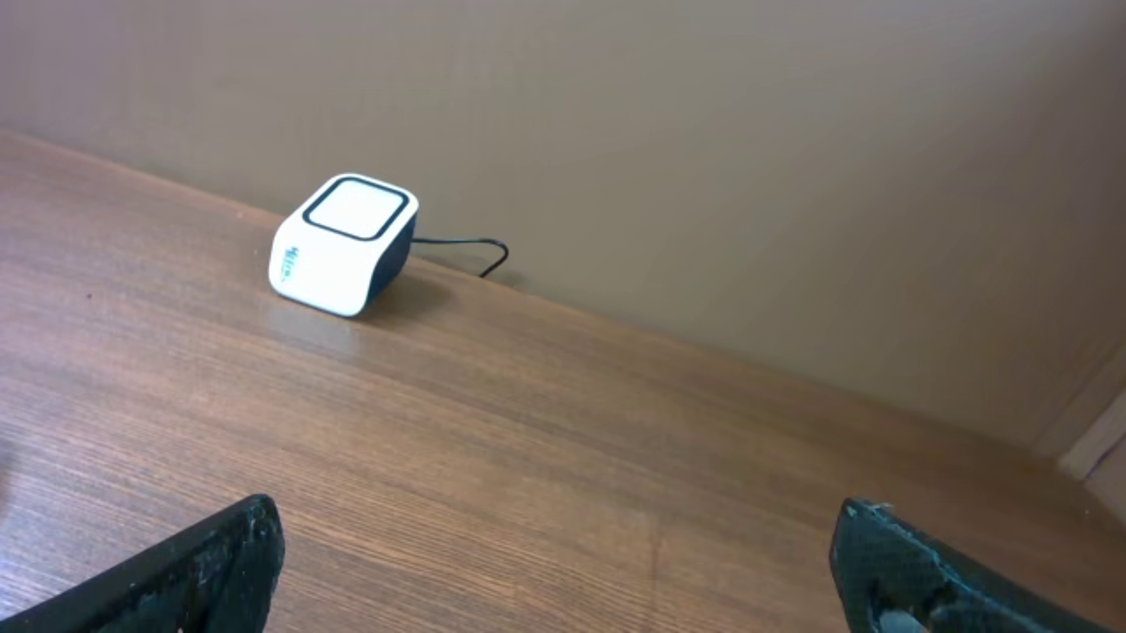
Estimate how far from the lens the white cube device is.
47.3 cm
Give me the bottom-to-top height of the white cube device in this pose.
8.5 cm
